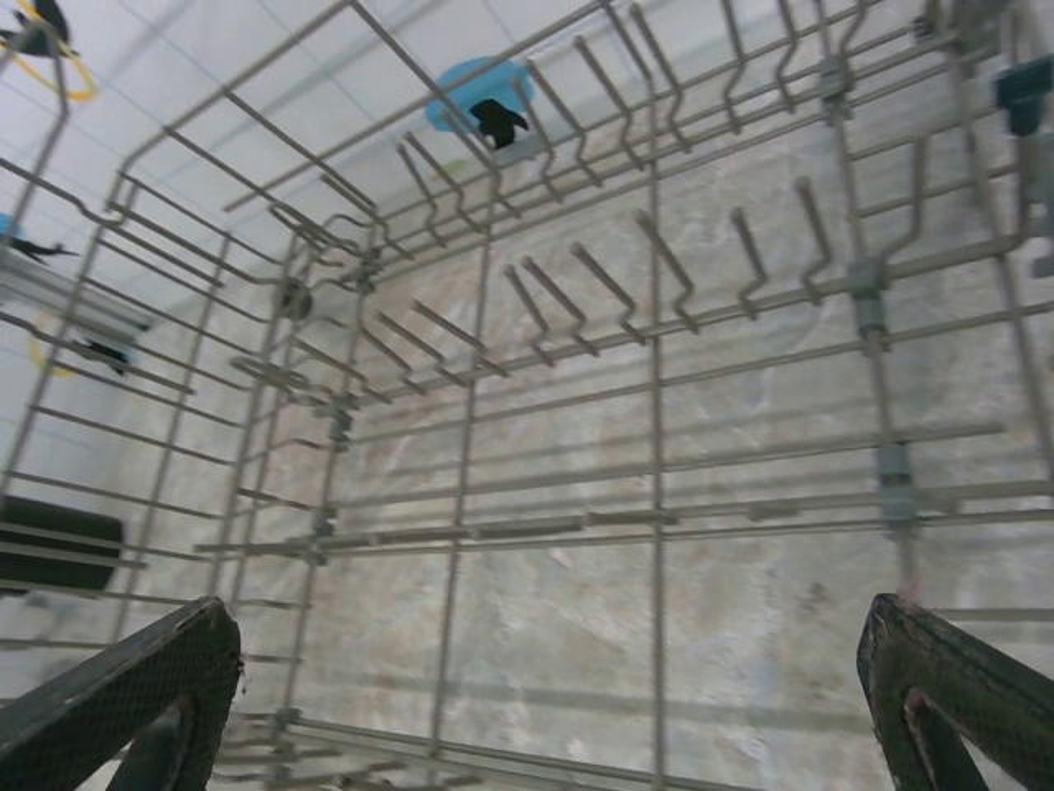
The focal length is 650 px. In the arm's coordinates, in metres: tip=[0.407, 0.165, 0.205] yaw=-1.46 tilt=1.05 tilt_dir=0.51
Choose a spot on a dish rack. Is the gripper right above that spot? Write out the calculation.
Dish rack: pixel (532, 358)
Spot straight below the gripper: (843, 686)
Error right in the picture ~ -0.130 m
Error up in the picture ~ 0.177 m
Picture right, in the arm's axes = (cos(yaw), sin(yaw)) = (cos(-1.46), sin(-1.46)) = (0.111, -0.994)
Picture up, in the arm's axes = (-sin(yaw), cos(yaw)) = (0.994, 0.111)
Move = error right * picture right + error up * picture up = -0.130 * (0.111, -0.994) + 0.177 * (0.994, 0.111) = (0.162, 0.149) m
Target = tip + move = (0.407, 0.165) + (0.162, 0.149) = (0.569, 0.314) m
Length of the move = sqrt(0.162**2 + 0.149**2) = 0.220 m
Lined up (within 0.02 m)? 0.220 >= 0.02, so no
